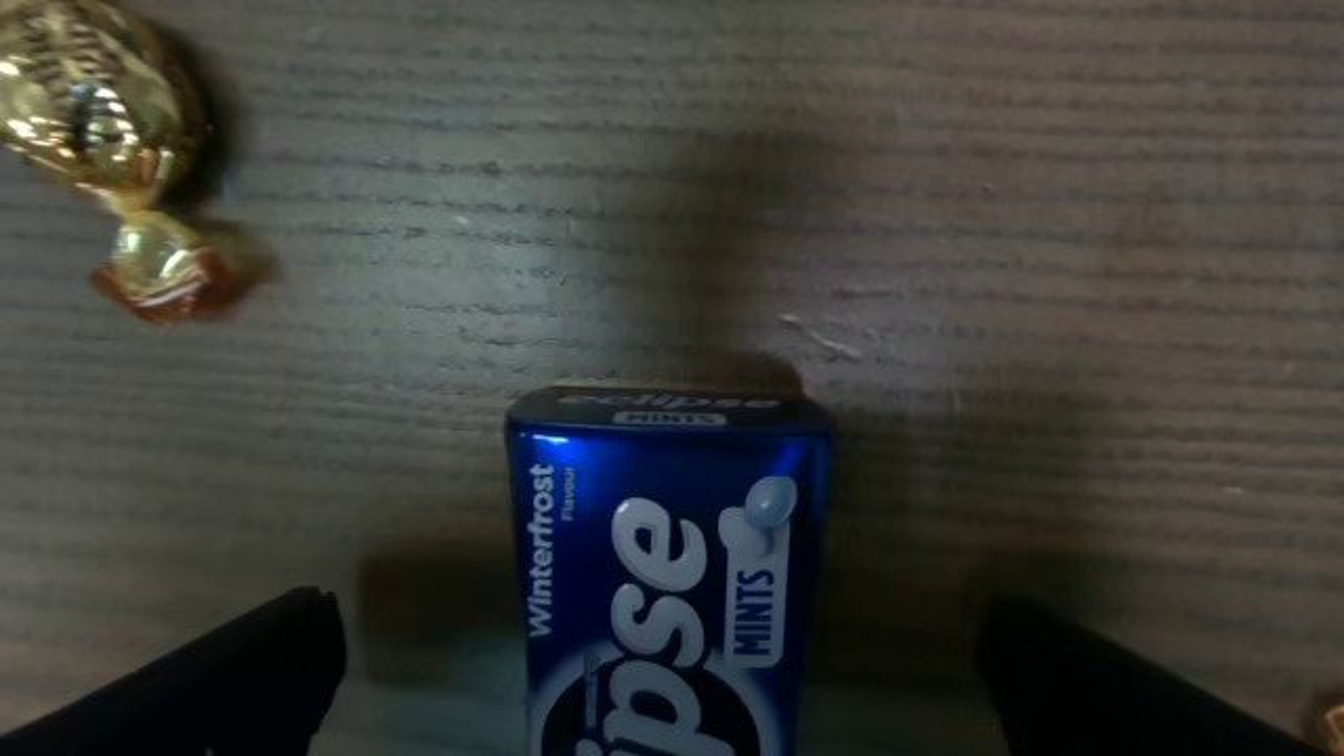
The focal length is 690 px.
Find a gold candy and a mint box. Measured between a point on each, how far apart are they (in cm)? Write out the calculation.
Gold candy: at (95, 127), depth ≈ 8.2 cm
Mint box: at (670, 568), depth ≈ 7.9 cm
Offset in the image plane ≈ 8.7 cm
Depth offset = 8.2 - 7.9 = 0.3 cm
Total distance = √(offset in the image plane² + depth offset²) = √(8.7² + 0.3²) = 8.7 cm
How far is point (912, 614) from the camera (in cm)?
10.0
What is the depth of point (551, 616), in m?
0.08
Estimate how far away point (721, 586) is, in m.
0.08
